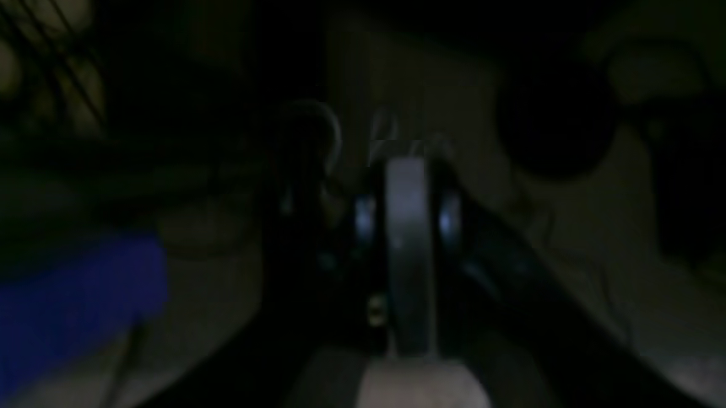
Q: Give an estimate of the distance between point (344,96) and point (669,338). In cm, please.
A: about 74.5 centimeters
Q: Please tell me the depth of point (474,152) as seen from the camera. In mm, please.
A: about 780 millimeters
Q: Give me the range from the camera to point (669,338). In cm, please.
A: about 79.7 centimeters
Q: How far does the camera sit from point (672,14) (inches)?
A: about 28.5 inches
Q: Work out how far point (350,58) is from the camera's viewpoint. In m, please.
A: about 0.777 meters
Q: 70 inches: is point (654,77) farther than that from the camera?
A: no
